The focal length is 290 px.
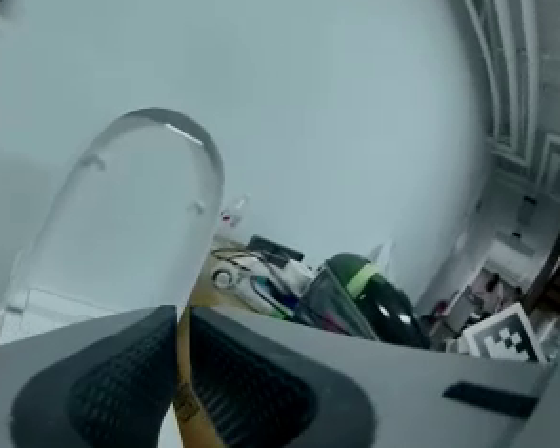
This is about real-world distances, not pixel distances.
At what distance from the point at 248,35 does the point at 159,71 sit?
0.310 metres

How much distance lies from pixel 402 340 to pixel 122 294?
688mm

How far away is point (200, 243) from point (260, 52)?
619 mm

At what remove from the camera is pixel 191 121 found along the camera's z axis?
55.2 cm

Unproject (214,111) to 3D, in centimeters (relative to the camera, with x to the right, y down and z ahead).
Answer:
(-18.9, -34.3, 81.8)

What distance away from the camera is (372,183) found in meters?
1.572

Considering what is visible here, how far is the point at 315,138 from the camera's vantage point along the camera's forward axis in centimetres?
114.2

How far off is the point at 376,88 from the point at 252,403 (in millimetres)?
1409

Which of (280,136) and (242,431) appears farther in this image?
(280,136)

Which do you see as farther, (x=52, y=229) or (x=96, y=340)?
(x=52, y=229)

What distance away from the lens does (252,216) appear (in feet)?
3.711

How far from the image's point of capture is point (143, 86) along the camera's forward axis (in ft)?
2.124

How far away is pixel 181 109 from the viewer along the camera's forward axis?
749 mm

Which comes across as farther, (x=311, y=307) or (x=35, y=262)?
(x=311, y=307)

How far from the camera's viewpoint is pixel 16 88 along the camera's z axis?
1.449 feet

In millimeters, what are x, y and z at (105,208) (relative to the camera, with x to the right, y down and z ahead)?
(-347, -21, 509)

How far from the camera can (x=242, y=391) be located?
0.089 m

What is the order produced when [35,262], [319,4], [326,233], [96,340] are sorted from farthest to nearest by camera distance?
[326,233]
[319,4]
[35,262]
[96,340]

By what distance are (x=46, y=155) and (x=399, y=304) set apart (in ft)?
3.283

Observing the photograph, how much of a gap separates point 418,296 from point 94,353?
151.46 inches

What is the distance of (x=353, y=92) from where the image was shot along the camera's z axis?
116.4 cm

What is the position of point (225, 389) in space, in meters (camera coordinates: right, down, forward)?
(-0.016, 0.058, 0.095)

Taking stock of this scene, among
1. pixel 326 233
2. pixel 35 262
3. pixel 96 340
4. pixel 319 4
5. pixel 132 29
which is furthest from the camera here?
pixel 326 233
